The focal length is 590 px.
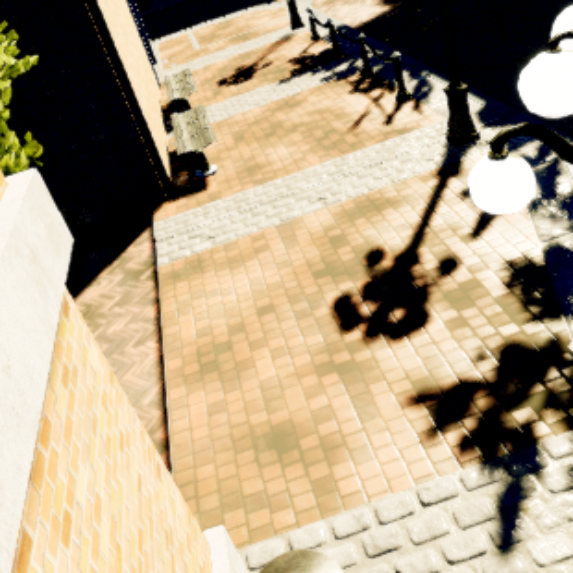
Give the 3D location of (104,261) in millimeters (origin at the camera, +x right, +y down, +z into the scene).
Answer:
(-2922, -437, 9227)

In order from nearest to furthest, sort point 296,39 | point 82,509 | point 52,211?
point 82,509, point 52,211, point 296,39

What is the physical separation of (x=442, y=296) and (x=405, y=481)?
2.20 meters

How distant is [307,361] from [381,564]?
2150 millimetres

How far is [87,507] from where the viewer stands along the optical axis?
2206 mm

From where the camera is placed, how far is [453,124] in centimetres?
877

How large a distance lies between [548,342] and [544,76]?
402 cm

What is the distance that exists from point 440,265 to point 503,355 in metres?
1.51

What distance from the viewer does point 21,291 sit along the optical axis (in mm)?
1912

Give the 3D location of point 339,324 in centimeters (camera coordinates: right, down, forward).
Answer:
(54, 36, 654)

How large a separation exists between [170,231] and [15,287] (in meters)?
7.35

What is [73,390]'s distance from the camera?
94.4 inches

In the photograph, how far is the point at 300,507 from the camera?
16.4ft

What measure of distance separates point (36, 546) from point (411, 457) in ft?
12.5

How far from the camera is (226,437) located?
18.8ft

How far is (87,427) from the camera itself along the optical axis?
244 cm

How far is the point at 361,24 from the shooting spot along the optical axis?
52.9ft

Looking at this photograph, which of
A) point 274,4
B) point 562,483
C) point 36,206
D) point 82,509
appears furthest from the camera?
point 274,4

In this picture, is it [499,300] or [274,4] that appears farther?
[274,4]

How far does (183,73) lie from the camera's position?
14490 mm

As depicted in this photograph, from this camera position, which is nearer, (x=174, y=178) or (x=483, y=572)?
(x=483, y=572)

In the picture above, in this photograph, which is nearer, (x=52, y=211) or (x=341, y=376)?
(x=52, y=211)

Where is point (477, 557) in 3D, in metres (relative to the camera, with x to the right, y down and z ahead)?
(1.26, 1.78, 4.37)
